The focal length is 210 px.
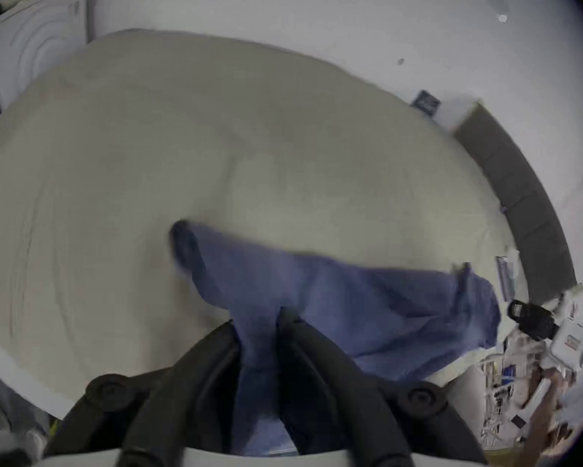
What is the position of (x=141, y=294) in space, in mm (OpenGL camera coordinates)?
(-139, -60, -160)

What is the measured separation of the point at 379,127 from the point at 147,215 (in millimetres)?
581

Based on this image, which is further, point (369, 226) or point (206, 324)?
point (369, 226)

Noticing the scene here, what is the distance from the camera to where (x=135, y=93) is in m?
0.260

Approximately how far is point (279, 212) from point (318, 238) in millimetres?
58

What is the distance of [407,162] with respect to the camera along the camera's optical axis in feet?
1.518

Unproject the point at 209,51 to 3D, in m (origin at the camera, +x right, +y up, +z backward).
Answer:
(-0.232, 0.546, -0.442)

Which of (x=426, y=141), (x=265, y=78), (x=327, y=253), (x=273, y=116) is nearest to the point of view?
(x=327, y=253)

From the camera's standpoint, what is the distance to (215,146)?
0.865 ft

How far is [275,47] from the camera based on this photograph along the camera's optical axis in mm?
667

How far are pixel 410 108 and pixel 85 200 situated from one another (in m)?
1.253

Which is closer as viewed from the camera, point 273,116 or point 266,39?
point 273,116

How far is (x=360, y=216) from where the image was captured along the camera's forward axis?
11.99 inches

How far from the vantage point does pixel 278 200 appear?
26.2 cm

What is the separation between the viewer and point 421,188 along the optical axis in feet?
1.407

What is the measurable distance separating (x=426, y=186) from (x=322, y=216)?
0.354 meters

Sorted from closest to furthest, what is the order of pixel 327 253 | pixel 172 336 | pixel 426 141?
pixel 172 336 < pixel 327 253 < pixel 426 141

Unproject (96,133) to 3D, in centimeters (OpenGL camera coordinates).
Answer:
(-29.1, 14.9, -19.9)

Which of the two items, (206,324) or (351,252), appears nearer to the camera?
(206,324)

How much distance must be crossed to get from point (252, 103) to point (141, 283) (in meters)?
0.354

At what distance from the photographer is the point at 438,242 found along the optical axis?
36.9cm

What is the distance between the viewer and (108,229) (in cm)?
16.7

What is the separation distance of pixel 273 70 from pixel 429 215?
0.549 metres
